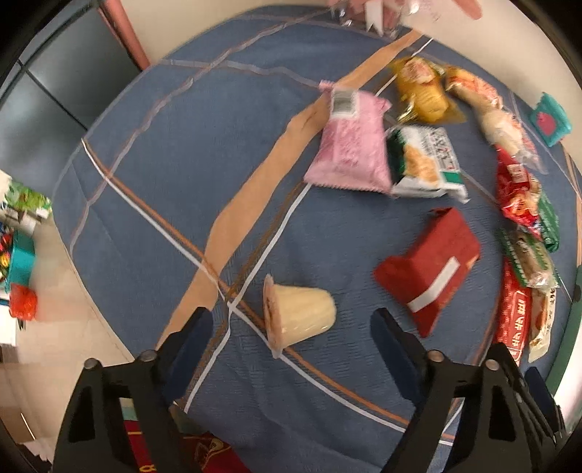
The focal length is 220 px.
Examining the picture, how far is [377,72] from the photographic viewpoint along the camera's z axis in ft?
0.56

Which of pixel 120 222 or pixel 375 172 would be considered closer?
pixel 375 172

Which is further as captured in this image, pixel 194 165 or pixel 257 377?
pixel 194 165

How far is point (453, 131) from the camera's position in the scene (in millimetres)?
145

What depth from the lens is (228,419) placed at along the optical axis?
4.63 inches

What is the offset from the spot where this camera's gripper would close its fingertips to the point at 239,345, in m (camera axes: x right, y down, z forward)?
(-0.032, 0.026, 0.000)

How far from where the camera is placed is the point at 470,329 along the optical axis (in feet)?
0.37

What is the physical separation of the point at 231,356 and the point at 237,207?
101 mm

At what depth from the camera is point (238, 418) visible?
0.12 meters

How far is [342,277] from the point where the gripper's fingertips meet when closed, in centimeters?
3.8

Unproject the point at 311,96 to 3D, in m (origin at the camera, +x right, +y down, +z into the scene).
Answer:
(0.020, -0.140, 0.168)

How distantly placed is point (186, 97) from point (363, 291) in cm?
25.9

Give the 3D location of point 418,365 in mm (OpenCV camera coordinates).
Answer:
(44, 40, 60)

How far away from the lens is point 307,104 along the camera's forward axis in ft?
0.55

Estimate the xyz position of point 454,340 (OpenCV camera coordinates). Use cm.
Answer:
(11.3, 6.2, 11.4)

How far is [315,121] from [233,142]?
70 millimetres

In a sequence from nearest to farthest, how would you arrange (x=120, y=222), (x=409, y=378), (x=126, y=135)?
(x=409, y=378)
(x=120, y=222)
(x=126, y=135)

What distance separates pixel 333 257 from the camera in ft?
0.46

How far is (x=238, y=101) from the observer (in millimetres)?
175

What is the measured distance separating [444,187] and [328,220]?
9.1 cm

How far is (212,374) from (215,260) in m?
0.08

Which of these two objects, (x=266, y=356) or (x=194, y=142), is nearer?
(x=266, y=356)

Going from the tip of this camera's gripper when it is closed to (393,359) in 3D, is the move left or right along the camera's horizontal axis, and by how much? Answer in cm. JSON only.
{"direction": "right", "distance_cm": 4.3}

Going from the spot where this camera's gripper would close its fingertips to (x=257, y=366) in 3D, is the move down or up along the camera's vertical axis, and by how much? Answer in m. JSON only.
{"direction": "down", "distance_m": 0.039}

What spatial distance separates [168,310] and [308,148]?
159 mm

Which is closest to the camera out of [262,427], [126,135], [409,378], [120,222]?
[409,378]

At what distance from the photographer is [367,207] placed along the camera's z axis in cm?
14.5
